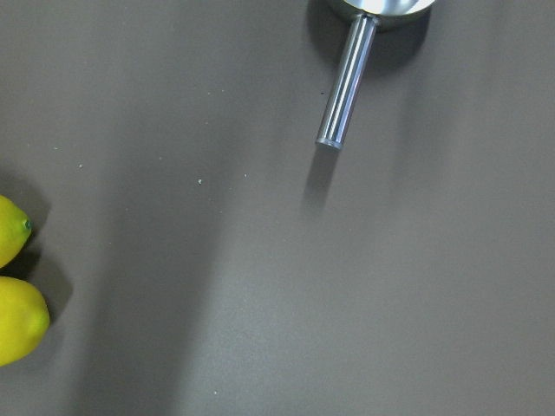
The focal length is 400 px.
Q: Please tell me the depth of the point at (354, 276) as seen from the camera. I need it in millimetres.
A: 329 millimetres
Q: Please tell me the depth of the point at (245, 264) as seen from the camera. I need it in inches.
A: 13.0 inches
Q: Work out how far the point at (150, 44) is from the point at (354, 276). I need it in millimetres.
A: 250 millimetres
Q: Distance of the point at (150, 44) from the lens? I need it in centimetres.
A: 32.2 centimetres
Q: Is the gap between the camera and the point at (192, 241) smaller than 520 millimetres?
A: Yes
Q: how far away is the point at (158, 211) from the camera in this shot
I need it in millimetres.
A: 328 millimetres
